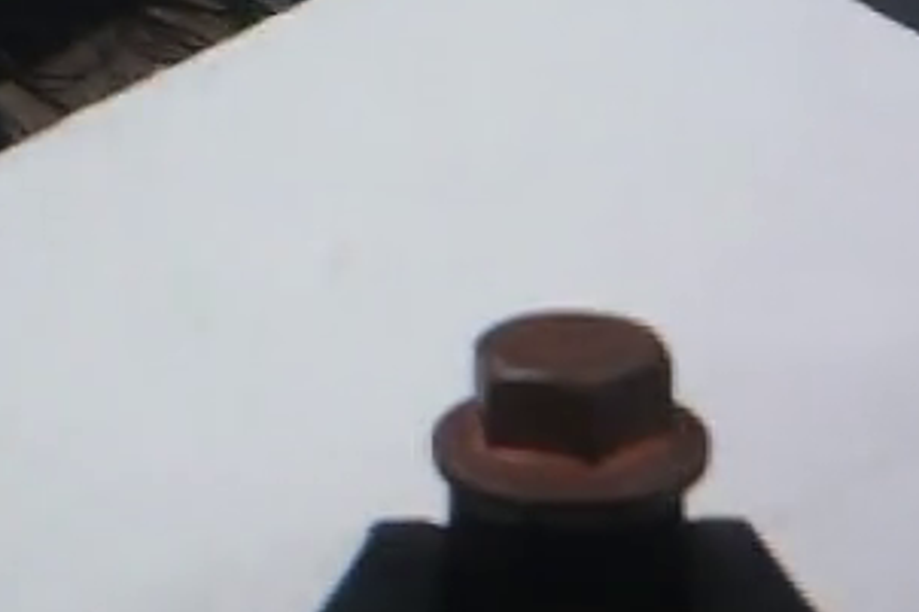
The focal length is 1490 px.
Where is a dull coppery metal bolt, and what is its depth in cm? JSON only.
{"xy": [573, 424], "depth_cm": 10.4}
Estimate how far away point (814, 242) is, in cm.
50.2
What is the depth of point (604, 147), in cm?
57.0
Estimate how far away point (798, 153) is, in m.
0.540
